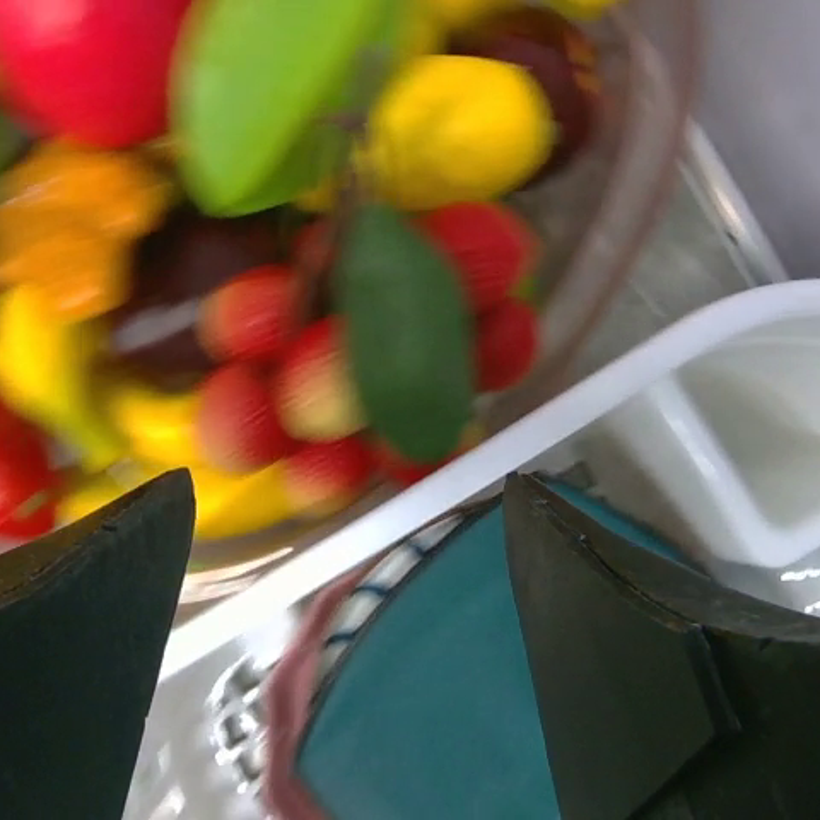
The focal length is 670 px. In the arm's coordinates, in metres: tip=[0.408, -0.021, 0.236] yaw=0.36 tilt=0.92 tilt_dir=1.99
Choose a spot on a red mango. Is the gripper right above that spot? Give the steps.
Red mango: at (79, 67)
Spot straight below the gripper: (378, 468)
Gap right in the image ≈ -0.088 m
Gap up in the image ≈ 0.126 m
Image right, in the arm's axes = (cos(yaw), sin(yaw)) = (cos(0.36), sin(0.36)) = (0.936, 0.352)
Image up, in the arm's axes = (-sin(yaw), cos(yaw)) = (-0.352, 0.936)
Move = gap right × image right + gap up × image up = -0.088 × (0.936, 0.352) + 0.126 × (-0.352, 0.936) = (-0.127, 0.087) m
New position = tip + move = (0.408, -0.021) + (-0.127, 0.087) = (0.281, 0.066) m
Distance to move = √((-0.127)² + 0.087²) = 0.154 m
Lined up (within 0.02 m)? 0.154 ≥ 0.02, so no
